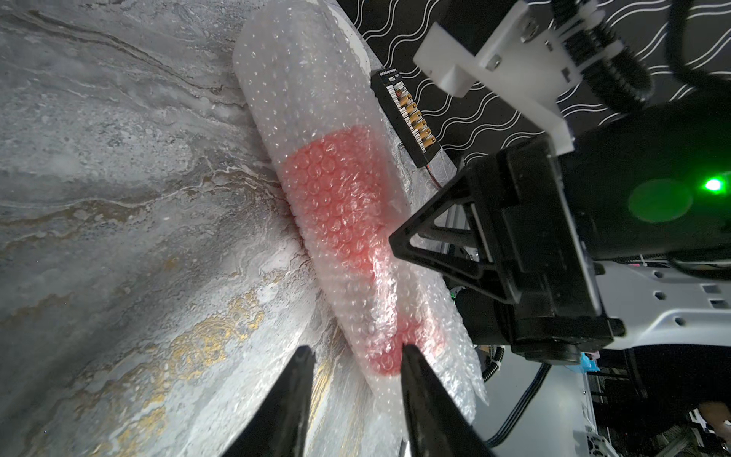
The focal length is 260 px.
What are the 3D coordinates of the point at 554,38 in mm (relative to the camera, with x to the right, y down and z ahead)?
(81, -71, 107)

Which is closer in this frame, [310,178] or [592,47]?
[592,47]

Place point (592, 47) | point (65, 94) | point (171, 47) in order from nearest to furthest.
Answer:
point (592, 47), point (65, 94), point (171, 47)

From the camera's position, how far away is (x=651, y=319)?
0.157 m

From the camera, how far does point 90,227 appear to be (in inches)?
5.50

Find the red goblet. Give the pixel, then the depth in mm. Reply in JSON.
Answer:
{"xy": [336, 190], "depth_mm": 178}

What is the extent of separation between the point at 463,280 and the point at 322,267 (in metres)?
0.100

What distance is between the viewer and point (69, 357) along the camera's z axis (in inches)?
4.84

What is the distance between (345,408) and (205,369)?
11.2 centimetres

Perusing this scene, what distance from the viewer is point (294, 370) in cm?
7.9

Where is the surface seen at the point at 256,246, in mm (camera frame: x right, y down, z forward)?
(-80, 19, 197)

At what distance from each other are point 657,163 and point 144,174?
25.9 cm

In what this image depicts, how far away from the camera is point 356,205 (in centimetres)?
17.8

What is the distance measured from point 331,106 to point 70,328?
0.182 m

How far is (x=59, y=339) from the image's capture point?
0.401 ft

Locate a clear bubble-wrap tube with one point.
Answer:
(300, 71)

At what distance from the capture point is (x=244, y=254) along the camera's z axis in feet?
0.618

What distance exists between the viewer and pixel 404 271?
0.182 metres
